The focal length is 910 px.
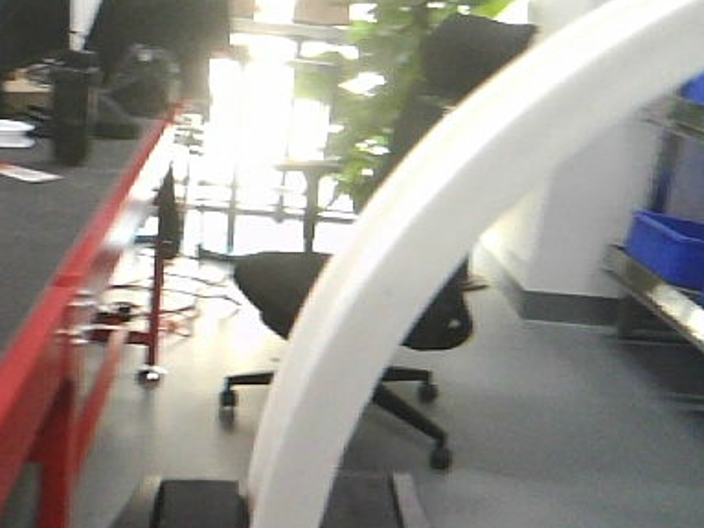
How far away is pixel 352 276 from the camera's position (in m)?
0.090

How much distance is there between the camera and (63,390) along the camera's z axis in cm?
107.3

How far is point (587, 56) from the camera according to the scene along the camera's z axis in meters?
0.085

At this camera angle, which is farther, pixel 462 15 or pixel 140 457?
pixel 462 15

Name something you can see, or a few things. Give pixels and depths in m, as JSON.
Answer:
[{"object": "white curved PVC pipe", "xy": [464, 181], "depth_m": 0.086}]

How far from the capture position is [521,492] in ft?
7.338

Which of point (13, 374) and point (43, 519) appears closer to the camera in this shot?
point (13, 374)

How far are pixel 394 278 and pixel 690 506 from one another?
241.0cm

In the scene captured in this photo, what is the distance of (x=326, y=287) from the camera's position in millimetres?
98

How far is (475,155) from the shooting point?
0.086 meters

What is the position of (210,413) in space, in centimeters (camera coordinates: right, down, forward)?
(-37.8, 39.9, 239.0)

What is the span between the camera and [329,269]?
0.101m

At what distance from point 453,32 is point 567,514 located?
121.8 cm

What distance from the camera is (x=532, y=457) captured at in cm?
240.5

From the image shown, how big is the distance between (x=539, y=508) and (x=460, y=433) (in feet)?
1.158

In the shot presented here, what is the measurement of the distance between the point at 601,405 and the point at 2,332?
7.055ft

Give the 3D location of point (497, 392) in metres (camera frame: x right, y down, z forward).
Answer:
(0.428, 0.383, 2.747)

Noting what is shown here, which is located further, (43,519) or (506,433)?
(506,433)
